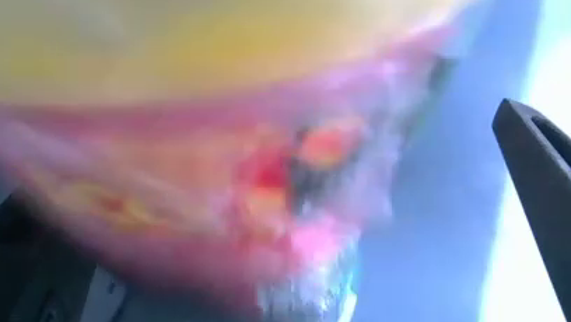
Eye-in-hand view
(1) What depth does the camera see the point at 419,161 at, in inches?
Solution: 9.4
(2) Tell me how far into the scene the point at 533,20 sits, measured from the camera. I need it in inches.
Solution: 11.4
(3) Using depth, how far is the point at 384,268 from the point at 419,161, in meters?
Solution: 0.060
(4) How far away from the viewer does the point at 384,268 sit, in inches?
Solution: 8.3
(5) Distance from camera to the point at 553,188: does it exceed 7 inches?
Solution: no
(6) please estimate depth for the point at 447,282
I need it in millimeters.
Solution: 207
